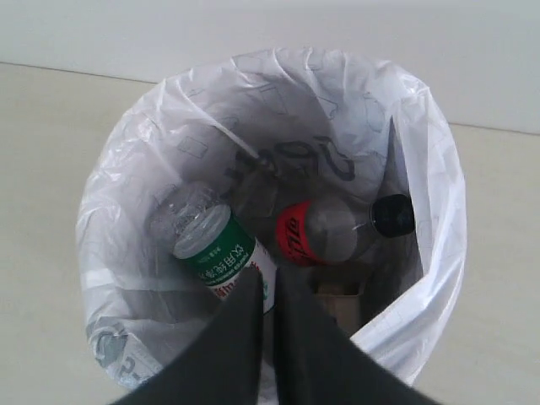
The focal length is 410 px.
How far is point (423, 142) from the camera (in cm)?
24.6
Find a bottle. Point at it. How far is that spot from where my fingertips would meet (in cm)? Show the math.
Where the fingertips would meet: at (266, 295), depth ≈ 12.0 cm
Bottle: at (329, 229), depth ≈ 36.4 cm
Forward = object depth - fingertip depth = 36.4 - 12.0 = 24.4 cm
Right of the fingertips ≈ 5.4 cm
Down from the fingertips ≈ 0.8 cm
Straight-line distance = √(forward² + right² + down²) = √(24.4² + 5.4² + 0.8²) = 25.0 cm
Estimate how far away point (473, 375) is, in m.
0.404
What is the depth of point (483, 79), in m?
0.413
